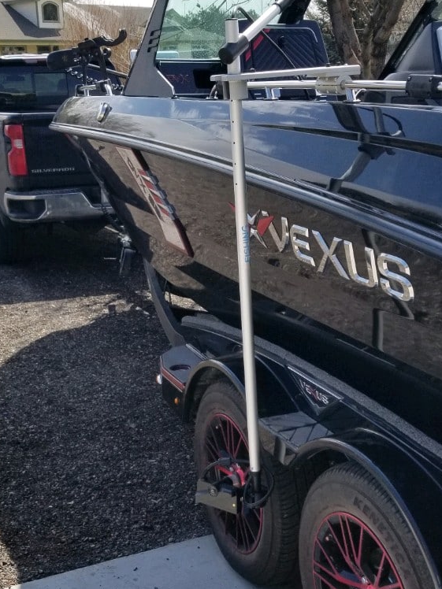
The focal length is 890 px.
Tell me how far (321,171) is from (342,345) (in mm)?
530

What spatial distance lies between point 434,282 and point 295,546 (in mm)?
1237

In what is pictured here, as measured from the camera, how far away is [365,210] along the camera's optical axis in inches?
97.1

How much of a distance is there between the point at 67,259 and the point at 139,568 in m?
5.54

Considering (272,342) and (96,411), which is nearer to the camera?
(272,342)

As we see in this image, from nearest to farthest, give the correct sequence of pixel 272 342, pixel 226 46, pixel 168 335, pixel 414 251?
pixel 414 251 < pixel 226 46 < pixel 272 342 < pixel 168 335

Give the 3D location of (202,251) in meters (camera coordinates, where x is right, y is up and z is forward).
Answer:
(-0.08, 0.17, 3.71)

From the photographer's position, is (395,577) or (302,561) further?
(302,561)

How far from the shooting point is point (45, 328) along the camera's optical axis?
6.54 meters

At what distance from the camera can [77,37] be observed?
3143cm

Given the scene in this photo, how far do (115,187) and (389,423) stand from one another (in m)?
2.79

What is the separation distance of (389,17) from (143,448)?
5.47m

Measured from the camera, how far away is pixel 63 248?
9.12m

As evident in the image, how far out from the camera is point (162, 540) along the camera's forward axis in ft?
12.0

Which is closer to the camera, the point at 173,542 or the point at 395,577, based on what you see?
the point at 395,577

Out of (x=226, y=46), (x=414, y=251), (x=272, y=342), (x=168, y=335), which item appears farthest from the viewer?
(x=168, y=335)

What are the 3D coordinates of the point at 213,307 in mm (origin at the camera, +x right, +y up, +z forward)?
(-31, -60, 3920)

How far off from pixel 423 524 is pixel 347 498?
328mm

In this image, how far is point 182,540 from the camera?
3.65m

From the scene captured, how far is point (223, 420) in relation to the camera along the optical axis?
3.40 metres

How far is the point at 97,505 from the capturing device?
3.94 meters

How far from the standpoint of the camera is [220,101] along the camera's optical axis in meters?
3.37

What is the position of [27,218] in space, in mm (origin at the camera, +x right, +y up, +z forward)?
(-1589, 617, 7430)
